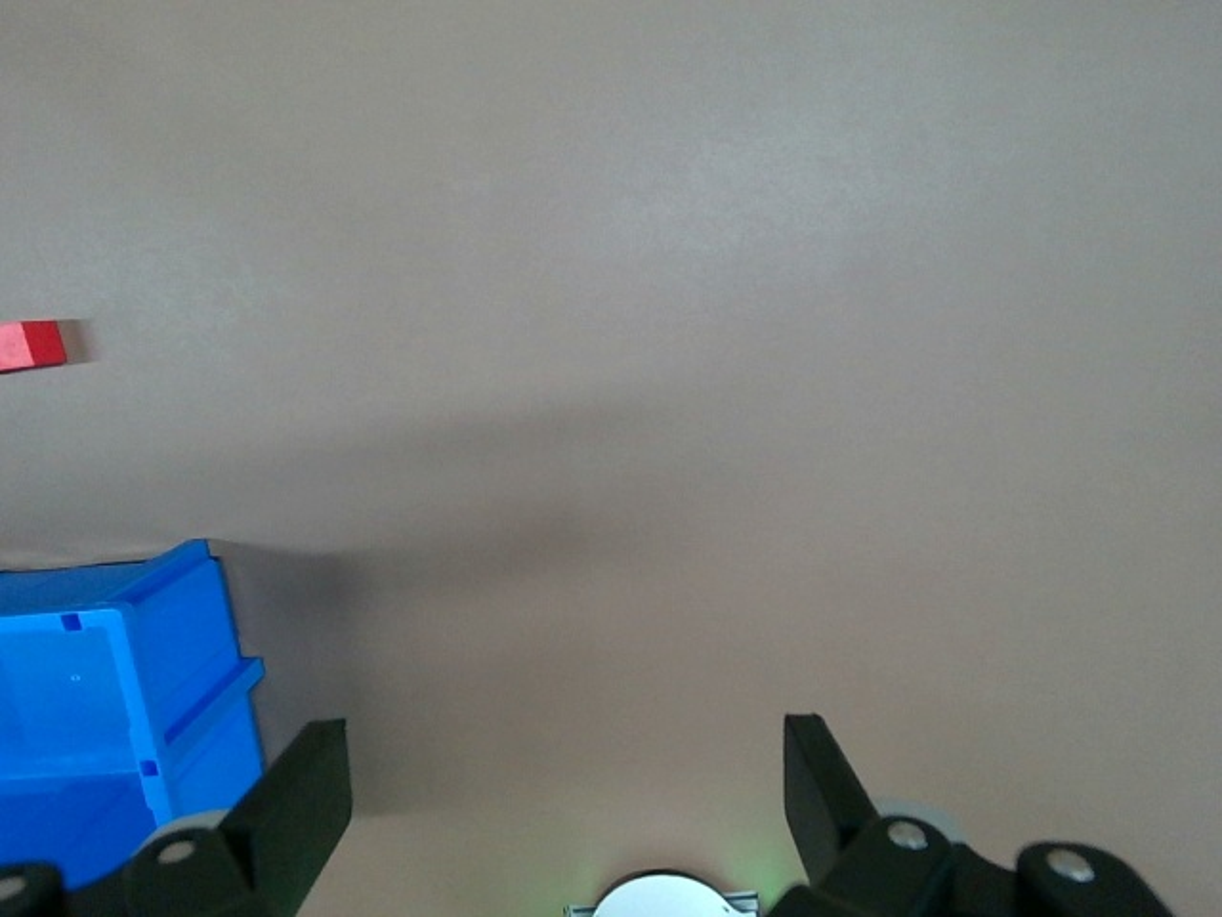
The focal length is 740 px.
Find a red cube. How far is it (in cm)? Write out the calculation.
Pixel: (31, 344)
Edge pixels: (29, 321), (33, 366)
Size in pixels = sqrt((33 - 29)^2 + (366 - 321)^2) = 45 px
Real size: about 3.5 cm
Distance = focal length * real size / size in pixels = 740 * 3.5 / 45 = 57.6 cm
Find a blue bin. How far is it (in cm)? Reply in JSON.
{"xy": [172, 673], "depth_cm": 56.0}
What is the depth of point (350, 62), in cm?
54.7
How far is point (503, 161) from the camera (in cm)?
55.9
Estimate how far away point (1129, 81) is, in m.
0.527
